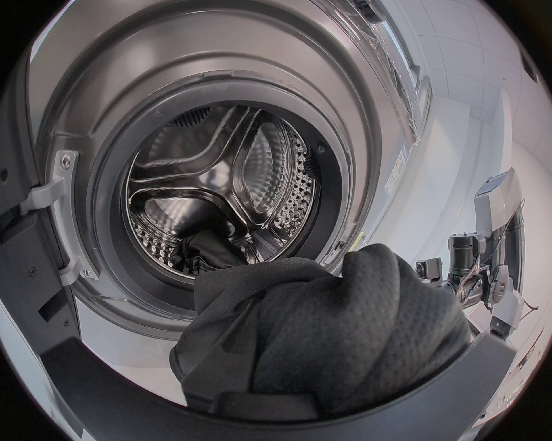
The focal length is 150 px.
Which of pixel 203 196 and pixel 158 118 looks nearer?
pixel 158 118

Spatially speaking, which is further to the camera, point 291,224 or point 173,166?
point 291,224

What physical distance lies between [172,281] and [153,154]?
30.4 centimetres

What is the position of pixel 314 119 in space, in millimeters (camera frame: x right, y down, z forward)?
(36, -95, 122)

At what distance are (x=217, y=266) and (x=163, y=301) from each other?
0.144 meters

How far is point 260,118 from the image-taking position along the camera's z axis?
1.205 feet

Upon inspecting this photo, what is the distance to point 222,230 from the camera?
47.9cm

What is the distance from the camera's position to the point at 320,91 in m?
0.115

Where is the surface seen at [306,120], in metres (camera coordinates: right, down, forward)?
(0.028, -0.091, 0.119)

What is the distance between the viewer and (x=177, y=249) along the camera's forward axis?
368 millimetres

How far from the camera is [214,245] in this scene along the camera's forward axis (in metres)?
0.329

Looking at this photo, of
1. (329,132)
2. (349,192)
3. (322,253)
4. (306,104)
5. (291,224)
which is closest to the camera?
(306,104)

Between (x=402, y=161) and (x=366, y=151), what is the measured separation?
164 mm

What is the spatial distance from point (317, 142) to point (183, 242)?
0.382 metres

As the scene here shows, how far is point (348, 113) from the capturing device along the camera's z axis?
0.141 m

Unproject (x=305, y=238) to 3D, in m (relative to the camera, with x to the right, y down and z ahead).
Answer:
(0.059, 0.037, 0.297)

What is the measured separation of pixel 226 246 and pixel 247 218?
166 millimetres

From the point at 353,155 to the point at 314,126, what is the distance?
0.289 feet

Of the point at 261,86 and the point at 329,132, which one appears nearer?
the point at 261,86

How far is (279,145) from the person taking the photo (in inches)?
17.79

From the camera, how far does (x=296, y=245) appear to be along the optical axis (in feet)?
1.006

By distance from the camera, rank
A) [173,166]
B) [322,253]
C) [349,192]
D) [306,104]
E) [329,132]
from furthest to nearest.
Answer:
[173,166] → [322,253] → [349,192] → [329,132] → [306,104]

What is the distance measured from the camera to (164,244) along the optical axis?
364 mm
